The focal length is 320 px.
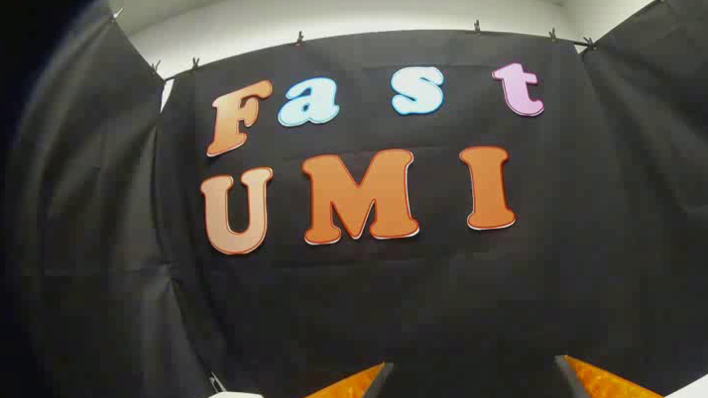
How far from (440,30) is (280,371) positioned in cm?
191.9

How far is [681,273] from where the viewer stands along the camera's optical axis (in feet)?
2.189

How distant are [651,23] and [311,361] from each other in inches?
87.13

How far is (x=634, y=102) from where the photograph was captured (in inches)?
38.46

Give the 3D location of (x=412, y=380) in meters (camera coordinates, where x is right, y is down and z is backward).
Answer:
(0.149, 0.711, -0.946)

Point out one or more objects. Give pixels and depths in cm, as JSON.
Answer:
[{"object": "booth wall", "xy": [466, 300], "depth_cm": 97.3}]

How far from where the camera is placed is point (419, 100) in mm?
1270

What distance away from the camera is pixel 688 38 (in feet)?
2.007

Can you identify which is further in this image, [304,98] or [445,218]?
[304,98]

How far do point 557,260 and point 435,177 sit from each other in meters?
0.563

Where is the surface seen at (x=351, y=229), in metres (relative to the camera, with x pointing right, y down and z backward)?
(-0.010, 0.114, -1.097)

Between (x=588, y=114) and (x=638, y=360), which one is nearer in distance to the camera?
(x=638, y=360)

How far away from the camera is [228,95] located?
1.431 metres

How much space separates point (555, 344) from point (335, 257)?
2.794 feet

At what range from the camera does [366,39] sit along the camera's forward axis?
4.864 ft

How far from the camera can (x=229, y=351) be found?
1.142 meters

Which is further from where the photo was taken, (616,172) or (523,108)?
(523,108)

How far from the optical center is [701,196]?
2.081ft
